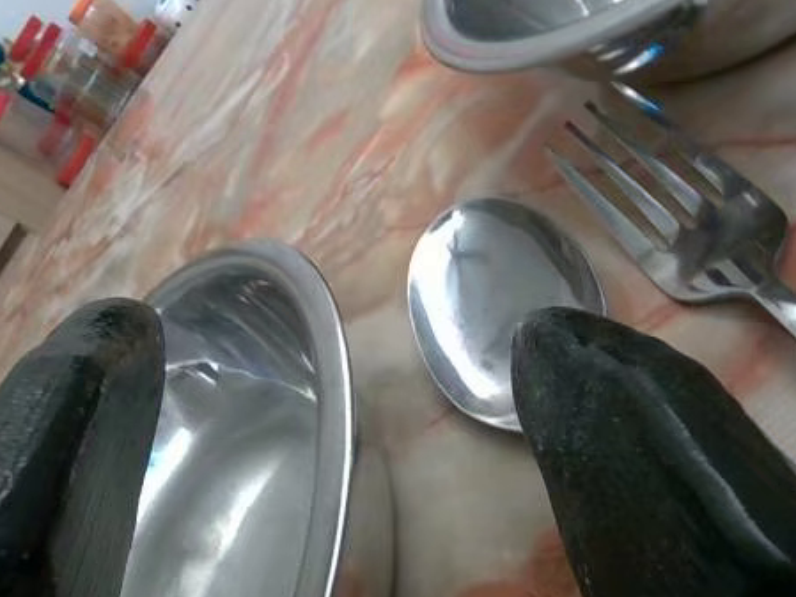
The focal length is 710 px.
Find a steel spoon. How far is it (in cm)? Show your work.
Location: (500, 309)
Edge pixels: (435, 382), (550, 223)
Size in pixels = √((550 − 435)² + (382 − 223)²) = 196 px
Actual size ≈ 4.2 cm
Distance = focal length × actual size ÷ size in pixels = 710 × 4.2 ÷ 196 = 15.2 cm
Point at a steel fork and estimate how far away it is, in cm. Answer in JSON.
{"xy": [695, 245], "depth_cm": 12.8}
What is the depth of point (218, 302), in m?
0.188
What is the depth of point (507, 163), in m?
0.189
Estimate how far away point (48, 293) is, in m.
0.617
